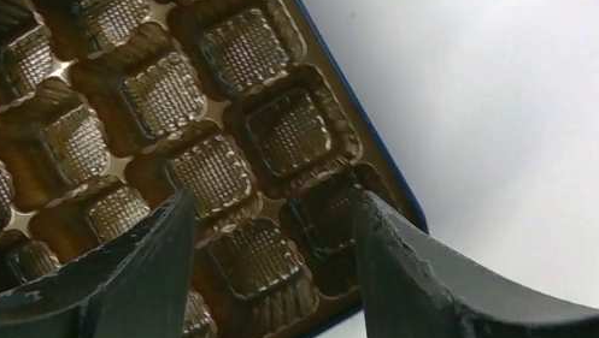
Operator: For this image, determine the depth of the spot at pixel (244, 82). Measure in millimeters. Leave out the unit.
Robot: 241
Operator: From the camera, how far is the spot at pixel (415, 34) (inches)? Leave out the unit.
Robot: 9.7
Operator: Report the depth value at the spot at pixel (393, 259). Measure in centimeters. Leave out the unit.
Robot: 9.9
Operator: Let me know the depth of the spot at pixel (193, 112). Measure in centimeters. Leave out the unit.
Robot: 24.2
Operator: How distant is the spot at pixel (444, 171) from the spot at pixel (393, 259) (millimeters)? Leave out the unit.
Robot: 161
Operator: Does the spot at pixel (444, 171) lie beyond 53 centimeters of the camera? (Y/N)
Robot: N
